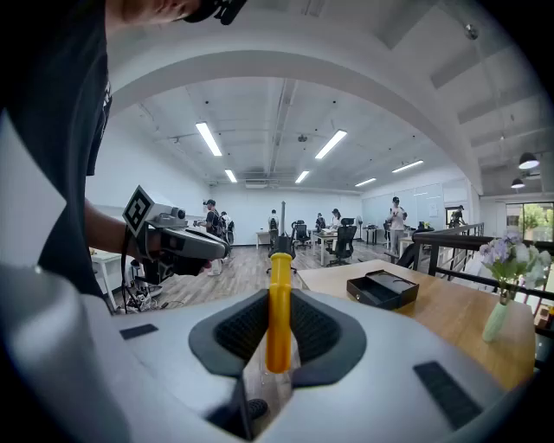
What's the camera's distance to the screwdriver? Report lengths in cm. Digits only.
10
